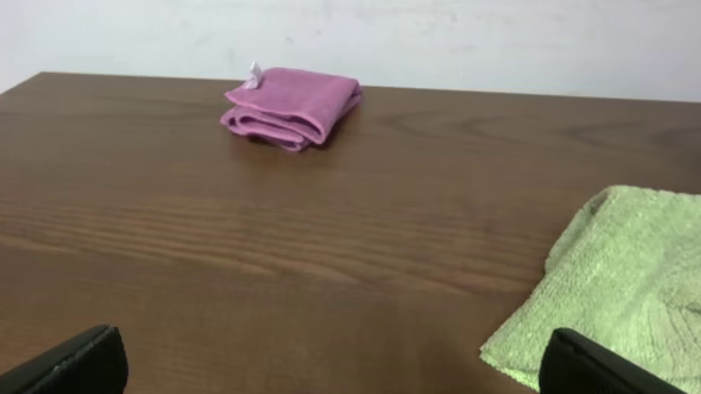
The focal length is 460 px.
Query: The spot at pixel (192, 111) is it farther from camera than the spot at pixel (261, 382)? (Y/N)
Result: Y
Query: distance from camera to the spot at pixel (260, 245)?
Result: Roughly 35.4 centimetres
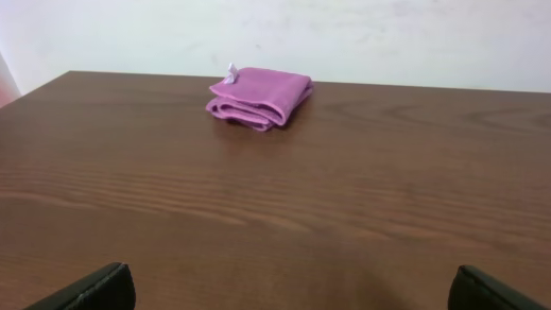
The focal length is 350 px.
Query: The spot at pixel (127, 91) is it farther from camera than the spot at pixel (28, 155)? (Y/N)
Result: Y
Query: distance from camera to the spot at pixel (159, 20)?
Result: Roughly 65.0 centimetres
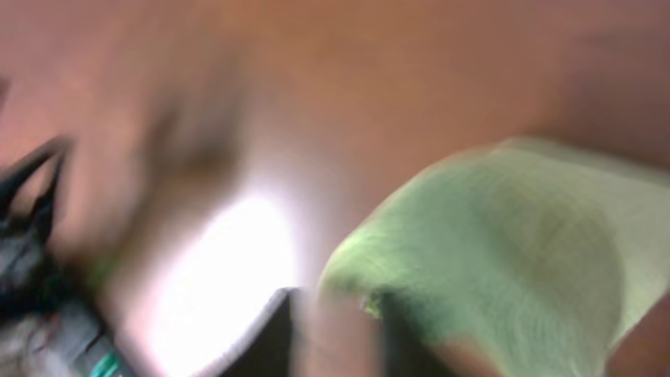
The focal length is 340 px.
Query: The spot at pixel (447, 152) is it farther from camera than the spot at pixel (216, 136)? (Y/N)
Result: N
Query: distance from camera to the spot at pixel (166, 193)?
Result: Roughly 44.2 centimetres
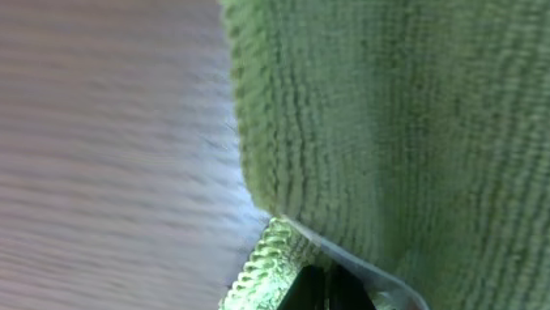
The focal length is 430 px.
Query: The spot at pixel (502, 178) is it farther from camera than the spot at pixel (131, 213)? (Y/N)
Result: N
Query: distance from camera to the spot at pixel (137, 4)?
Result: Roughly 7.9 centimetres
